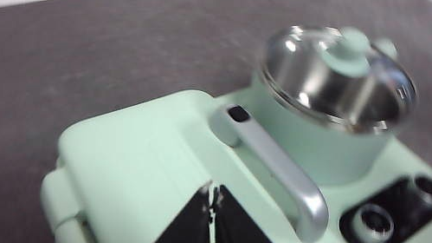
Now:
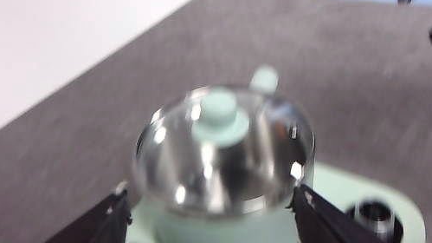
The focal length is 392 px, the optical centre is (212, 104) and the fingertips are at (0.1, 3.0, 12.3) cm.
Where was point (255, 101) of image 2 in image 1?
[376, 57]
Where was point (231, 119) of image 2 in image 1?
[357, 57]
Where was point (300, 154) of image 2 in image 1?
[391, 114]
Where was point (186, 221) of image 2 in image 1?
[286, 105]
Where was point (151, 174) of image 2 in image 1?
[270, 67]
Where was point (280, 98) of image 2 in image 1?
[399, 64]
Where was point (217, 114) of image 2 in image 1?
[348, 47]
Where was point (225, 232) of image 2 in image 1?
[312, 127]
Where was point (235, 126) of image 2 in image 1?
[356, 65]
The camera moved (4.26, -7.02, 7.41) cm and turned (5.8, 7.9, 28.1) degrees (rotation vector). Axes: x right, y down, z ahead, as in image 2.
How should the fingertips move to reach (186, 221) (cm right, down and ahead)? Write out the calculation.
In image 1: (286, 105)
Lens distortion: small
Corrected for the turn = (286, 105) rotated by (-5.8, -7.9, -28.1) degrees = (235, 121)
Shift in y = 121 - 221 = -100 px
Pixels from centre = 121 - 104 = 17 px
Depth = (focal length * move down - pixels from centre * move ahead) / shift = (392 * (-7.02) - 17 * 7.41) / (-100) = (-2751.84 - 125.97) / (-100) = -2877.81 / (-100) = 28.8 cm
Right of the camera = (x - centre x) * depth / focal length = (186 - 212) * 28.8 / 392 = -1.9 cm
Down from the camera = (y - centre y) * depth / focal length = (221 - 104) * 28.8 / 392 = 8.6 cm
Offset = (right, down, depth) - fingertips = (-1.9, 8.6, 28.8) - (0.1, 3.0, 12.3) = (-2.0, 5.6, 16.5) cm
Between the fingers? no
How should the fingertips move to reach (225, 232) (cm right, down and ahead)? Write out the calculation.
In image 1: (312, 127)
Lens distortion: small
Corrected for the turn = (312, 127) rotated by (-5.8, -7.9, -28.1) degrees = (267, 128)
Shift in y = 128 - 232 = -104 px
Pixels from centre = 128 - 104 = 24 px
Depth = (focal length * move down - pixels from centre * move ahead) / shift = (392 * (-7.02) - 24 * 7.41) / (-104) = (-2751.84 - 177.84) / (-104) = -2929.68 / (-104) = 28.2 cm
Right of the camera = (x - centre x) * depth / focal length = (225 - 212) * 28.2 / 392 = 0.9 cm
Down from the camera = (y - centre y) * depth / focal length = (232 - 104) * 28.2 / 392 = 9.2 cm
Offset = (right, down, depth) - fingertips = (0.9, 9.2, 28.2) - (0.1, 3.0, 12.3) = (0.8, 6.2, 15.9) cm
Between the fingers? no
